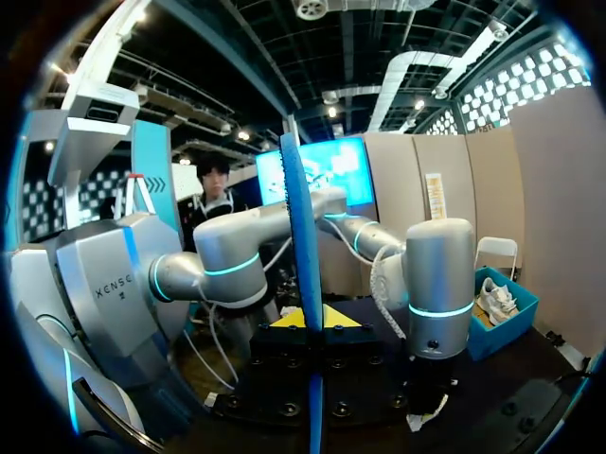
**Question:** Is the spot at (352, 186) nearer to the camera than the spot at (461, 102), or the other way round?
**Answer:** spot at (352, 186)

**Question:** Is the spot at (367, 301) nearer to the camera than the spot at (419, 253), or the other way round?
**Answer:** spot at (419, 253)

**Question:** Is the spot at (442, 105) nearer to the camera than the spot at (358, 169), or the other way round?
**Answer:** spot at (358, 169)

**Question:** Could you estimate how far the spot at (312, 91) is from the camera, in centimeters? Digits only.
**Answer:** 445

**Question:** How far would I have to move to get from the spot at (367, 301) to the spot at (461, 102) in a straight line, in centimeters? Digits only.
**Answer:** 632

